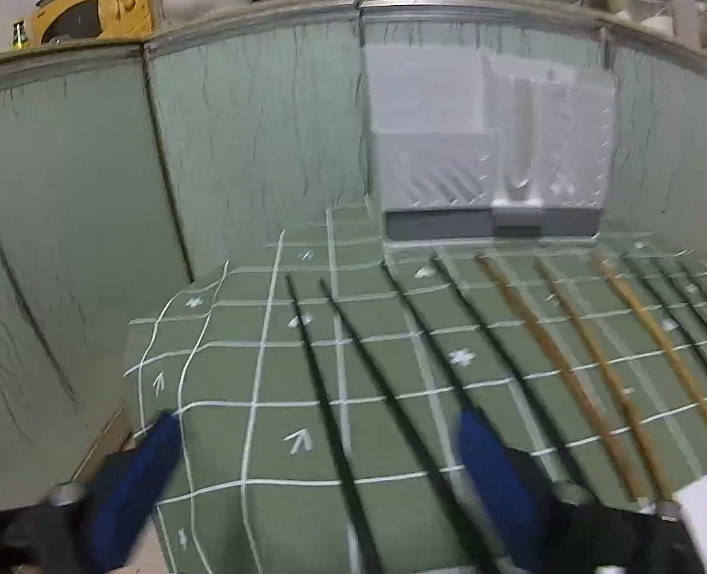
The range offset of point <149, 185> beyond point <95, 291> is 14.3 cm.
The range offset of point <204, 131> beyond point <223, 491> is 55.6 cm.
The range offset of point <294, 339> beyond point <213, 402> is 4.7 cm.
The image puts point <404, 258> at a depth of 33.6 cm.
